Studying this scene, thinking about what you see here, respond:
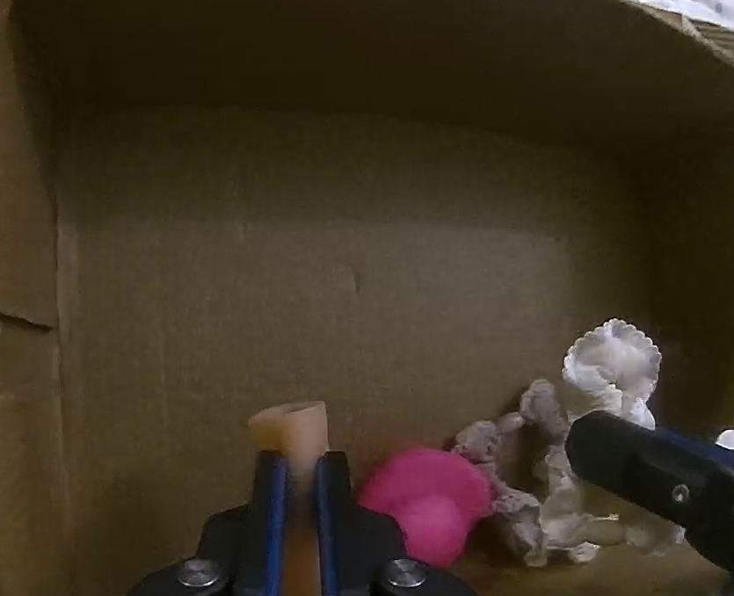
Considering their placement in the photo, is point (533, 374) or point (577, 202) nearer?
point (533, 374)

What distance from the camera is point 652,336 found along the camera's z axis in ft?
0.825

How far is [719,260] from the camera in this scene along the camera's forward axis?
8.47 inches

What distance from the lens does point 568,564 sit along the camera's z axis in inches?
6.85

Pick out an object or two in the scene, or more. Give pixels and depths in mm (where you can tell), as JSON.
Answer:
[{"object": "beige lace scrunchie", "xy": [521, 439]}, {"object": "peach sponge", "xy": [297, 430], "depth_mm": 117}, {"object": "pink sponge", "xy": [425, 496], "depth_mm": 167}]

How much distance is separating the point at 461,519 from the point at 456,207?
0.390 ft

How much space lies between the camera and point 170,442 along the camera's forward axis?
0.166 metres

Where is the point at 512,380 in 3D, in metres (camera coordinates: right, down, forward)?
(0.060, 0.033, 0.215)

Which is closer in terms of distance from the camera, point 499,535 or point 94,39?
point 94,39

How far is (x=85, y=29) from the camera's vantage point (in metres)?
0.119

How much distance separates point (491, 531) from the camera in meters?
0.194

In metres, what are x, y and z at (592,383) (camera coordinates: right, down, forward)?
(0.064, 0.023, 0.142)

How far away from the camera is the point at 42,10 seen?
4.06 inches

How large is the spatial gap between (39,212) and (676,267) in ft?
0.889

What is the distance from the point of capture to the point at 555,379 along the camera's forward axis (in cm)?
22.3

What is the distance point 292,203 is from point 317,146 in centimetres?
2.5

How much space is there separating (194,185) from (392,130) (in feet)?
0.263

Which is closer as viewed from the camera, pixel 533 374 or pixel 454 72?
pixel 454 72
